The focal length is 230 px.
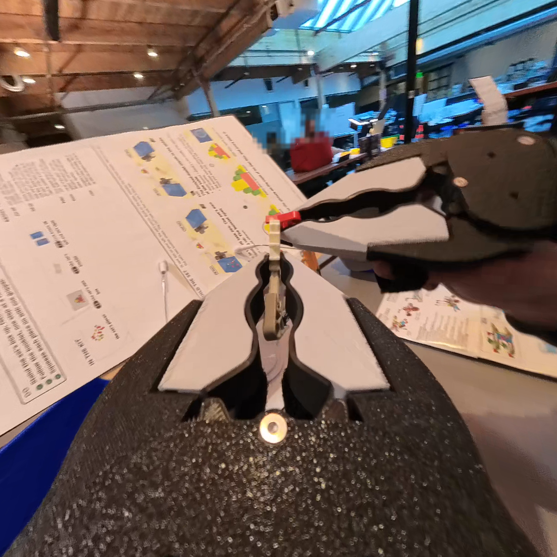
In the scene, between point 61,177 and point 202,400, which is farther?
point 61,177

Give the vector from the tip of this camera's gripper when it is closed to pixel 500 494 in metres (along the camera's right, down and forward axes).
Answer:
(0.203, 0.212, 0.062)

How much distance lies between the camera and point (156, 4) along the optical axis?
11.136ft

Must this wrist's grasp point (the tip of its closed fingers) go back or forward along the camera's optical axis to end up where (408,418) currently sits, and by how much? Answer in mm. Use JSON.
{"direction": "back", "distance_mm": 95}

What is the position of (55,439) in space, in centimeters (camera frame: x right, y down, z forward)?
(-26.7, 19.3, 28.0)

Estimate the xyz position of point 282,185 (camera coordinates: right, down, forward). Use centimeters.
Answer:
(0.7, -15.4, 38.6)

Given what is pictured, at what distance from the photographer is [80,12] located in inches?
140.33

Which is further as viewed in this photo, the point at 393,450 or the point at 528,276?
the point at 528,276

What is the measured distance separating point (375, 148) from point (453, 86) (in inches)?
162.58

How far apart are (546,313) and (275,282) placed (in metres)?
0.187

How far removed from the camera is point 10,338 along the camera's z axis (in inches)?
7.98

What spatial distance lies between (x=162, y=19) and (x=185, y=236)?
20.902 ft

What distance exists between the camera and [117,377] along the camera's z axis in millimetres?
66

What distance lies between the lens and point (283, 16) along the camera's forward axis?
3348mm

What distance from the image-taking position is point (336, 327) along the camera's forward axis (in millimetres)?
82

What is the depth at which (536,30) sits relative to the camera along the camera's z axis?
13.554 ft

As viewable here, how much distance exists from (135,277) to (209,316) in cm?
21.6

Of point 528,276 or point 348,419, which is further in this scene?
point 528,276

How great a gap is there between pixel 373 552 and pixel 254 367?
43 millimetres

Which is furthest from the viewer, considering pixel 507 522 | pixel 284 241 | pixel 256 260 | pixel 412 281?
pixel 284 241

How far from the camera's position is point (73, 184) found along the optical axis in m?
0.277

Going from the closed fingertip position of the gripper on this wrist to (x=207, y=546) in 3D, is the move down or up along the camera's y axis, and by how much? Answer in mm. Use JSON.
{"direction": "down", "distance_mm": 58}

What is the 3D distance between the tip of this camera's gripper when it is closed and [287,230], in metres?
0.019

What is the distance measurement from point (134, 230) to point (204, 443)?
0.292 metres

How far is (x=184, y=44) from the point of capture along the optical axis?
4.748 m

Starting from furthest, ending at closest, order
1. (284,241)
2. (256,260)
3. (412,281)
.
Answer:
(284,241), (412,281), (256,260)

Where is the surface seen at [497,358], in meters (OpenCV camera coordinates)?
(0.293, 0.107, 0.313)
